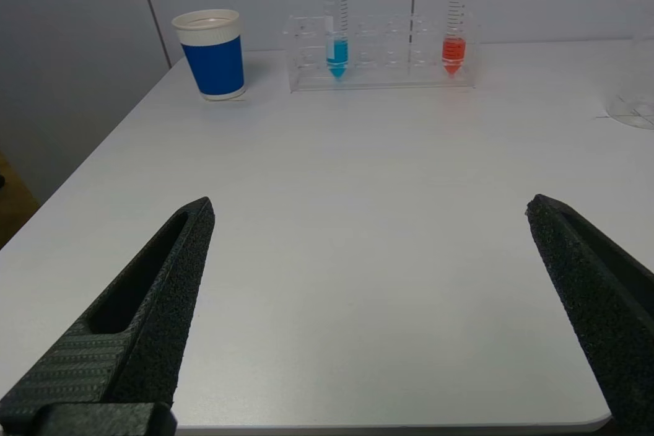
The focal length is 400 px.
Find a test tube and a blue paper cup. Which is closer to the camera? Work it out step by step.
Test tube: at (454, 48), depth ≈ 50.2 cm
Blue paper cup: at (209, 28), depth ≈ 45.4 cm
Depths: 45.4 < 50.2
Closer to the camera: blue paper cup
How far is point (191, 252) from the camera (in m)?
0.101
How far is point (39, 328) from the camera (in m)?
0.267
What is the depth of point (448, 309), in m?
0.263
